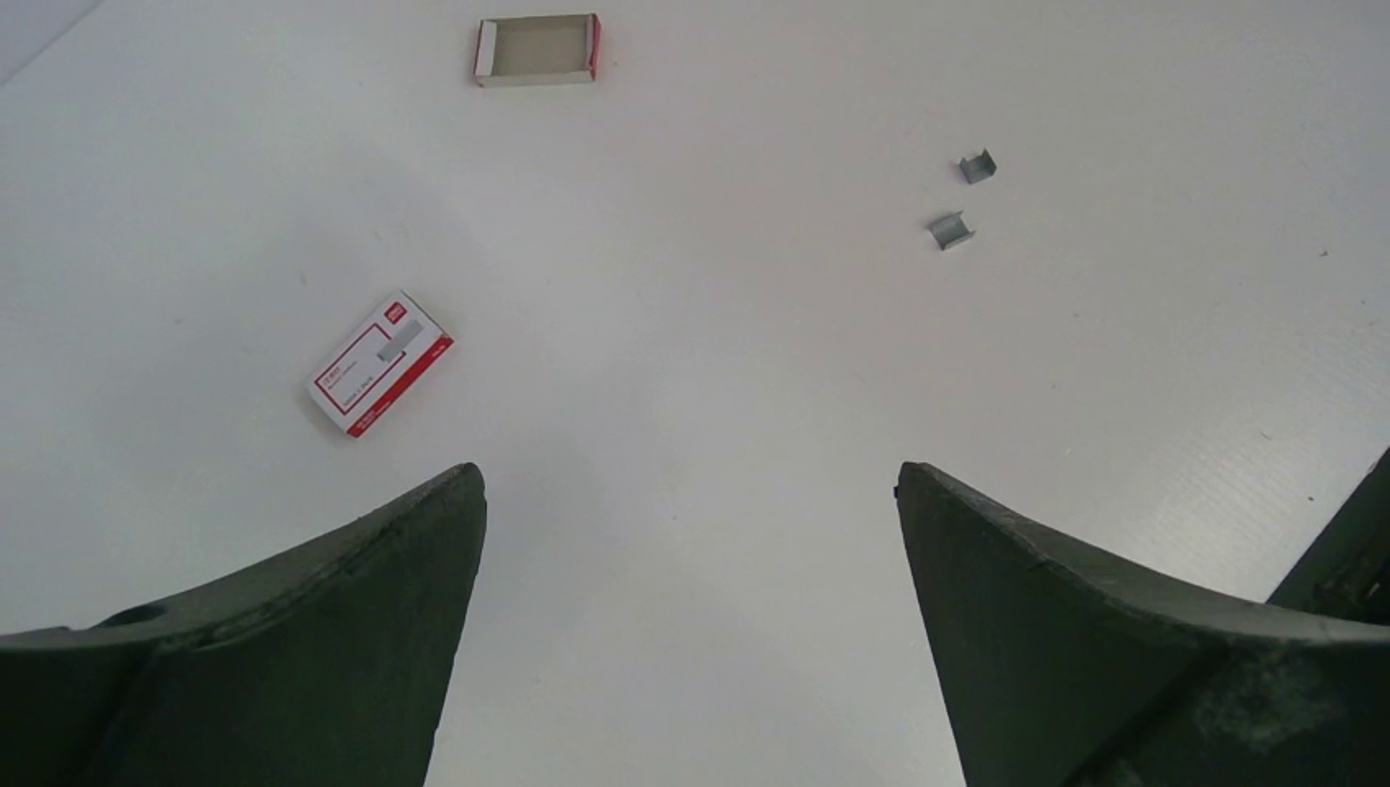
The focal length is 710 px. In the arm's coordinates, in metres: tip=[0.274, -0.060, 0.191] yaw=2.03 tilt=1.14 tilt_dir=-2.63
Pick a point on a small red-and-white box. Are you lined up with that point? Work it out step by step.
Small red-and-white box: at (397, 343)
Spot straight below the gripper: (743, 537)
Offset right in the image ≈ -0.171 m
Offset up in the image ≈ 0.097 m
Image right, in the arm's axes = (cos(yaw), sin(yaw)) = (cos(2.03), sin(2.03)) = (-0.443, 0.896)
Image up, in the arm's axes = (-sin(yaw), cos(yaw)) = (-0.896, -0.443)
Move = offset right × image right + offset up × image up = -0.171 × (-0.443, 0.896) + 0.097 × (-0.896, -0.443) = (-0.011, -0.196) m
Target = tip + move = (0.274, -0.060) + (-0.011, -0.196) = (0.263, -0.256) m
Length of the move = √((-0.011)² + (-0.196)²) = 0.196 m
Lined up (within 0.02 m)? 0.196 ≥ 0.02, so no
